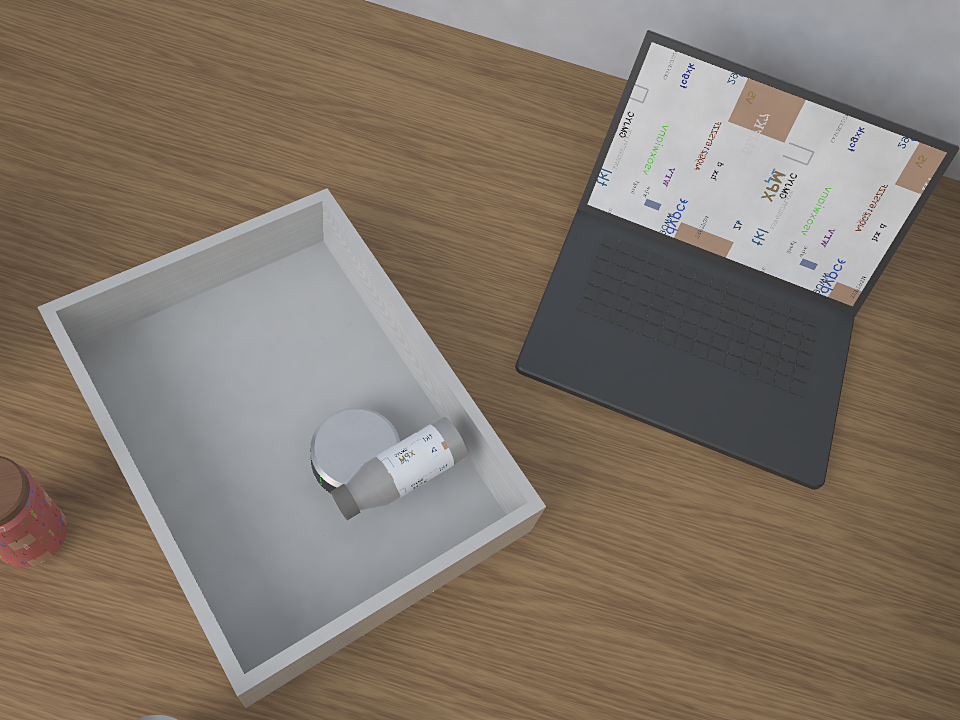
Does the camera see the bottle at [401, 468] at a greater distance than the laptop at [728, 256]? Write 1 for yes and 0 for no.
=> 0
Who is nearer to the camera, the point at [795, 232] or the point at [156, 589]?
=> The point at [156, 589].
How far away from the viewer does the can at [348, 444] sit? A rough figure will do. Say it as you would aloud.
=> Eight hundred forty-nine millimetres.
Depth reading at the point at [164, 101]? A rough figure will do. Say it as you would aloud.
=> One thousand fifty-four millimetres.
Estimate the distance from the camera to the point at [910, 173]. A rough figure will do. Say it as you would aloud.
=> Nine hundred forty-seven millimetres.
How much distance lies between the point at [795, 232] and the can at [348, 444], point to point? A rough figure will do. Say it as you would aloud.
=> Five hundred forty-seven millimetres.
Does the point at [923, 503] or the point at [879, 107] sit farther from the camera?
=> The point at [879, 107].
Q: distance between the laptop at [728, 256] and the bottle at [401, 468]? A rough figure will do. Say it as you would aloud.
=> Four hundred seventy-eight millimetres.
